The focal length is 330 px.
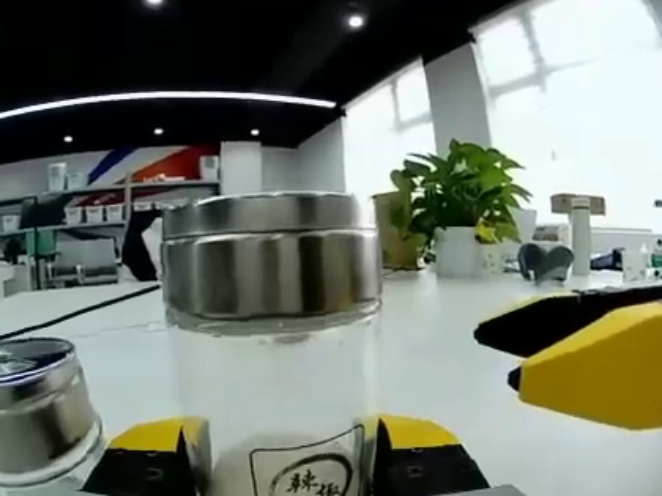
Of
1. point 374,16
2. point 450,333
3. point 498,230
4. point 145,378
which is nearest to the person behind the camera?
point 145,378

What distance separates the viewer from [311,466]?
0.061m

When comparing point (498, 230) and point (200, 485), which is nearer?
point (200, 485)

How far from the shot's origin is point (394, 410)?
0.198 meters

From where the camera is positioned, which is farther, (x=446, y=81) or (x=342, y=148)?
(x=342, y=148)

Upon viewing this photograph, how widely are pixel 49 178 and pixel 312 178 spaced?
13.815 ft

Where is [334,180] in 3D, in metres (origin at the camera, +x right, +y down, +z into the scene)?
(0.068, -0.963, 4.655)

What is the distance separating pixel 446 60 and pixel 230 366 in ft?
10.750

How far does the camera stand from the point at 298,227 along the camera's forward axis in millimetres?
60

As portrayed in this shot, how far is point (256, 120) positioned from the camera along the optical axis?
513.2 cm

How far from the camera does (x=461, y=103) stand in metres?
2.544

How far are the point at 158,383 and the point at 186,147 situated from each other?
5.432m

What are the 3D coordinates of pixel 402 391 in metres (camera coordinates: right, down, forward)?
(0.056, 0.104, 0.225)

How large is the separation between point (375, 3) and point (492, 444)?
3.273m

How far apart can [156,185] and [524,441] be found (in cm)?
523.2

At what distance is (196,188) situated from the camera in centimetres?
475.1

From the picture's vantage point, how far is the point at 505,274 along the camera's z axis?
2.777ft

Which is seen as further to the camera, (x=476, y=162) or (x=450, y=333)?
(x=476, y=162)

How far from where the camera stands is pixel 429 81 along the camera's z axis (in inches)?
111.18

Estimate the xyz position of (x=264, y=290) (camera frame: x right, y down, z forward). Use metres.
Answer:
(-0.012, 0.008, 0.058)

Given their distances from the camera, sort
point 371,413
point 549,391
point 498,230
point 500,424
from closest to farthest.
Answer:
point 549,391
point 371,413
point 500,424
point 498,230

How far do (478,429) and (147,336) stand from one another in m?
0.373

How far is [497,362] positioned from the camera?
0.859 ft
